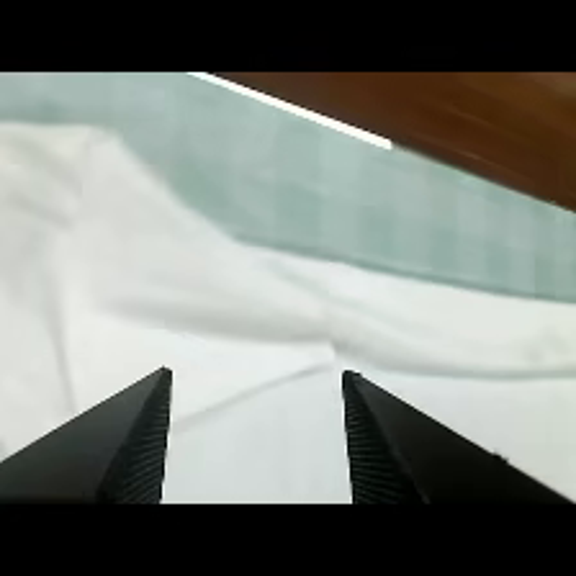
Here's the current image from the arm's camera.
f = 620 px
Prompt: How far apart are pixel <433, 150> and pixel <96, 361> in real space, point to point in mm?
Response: 327 mm

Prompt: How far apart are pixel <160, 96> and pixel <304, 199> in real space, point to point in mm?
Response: 116 mm

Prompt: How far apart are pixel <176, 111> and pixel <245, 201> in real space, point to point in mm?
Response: 69 mm

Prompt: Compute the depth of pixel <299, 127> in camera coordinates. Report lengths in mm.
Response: 426 mm

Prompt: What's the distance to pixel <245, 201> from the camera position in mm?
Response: 393 mm

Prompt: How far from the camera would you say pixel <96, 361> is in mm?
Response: 326 mm

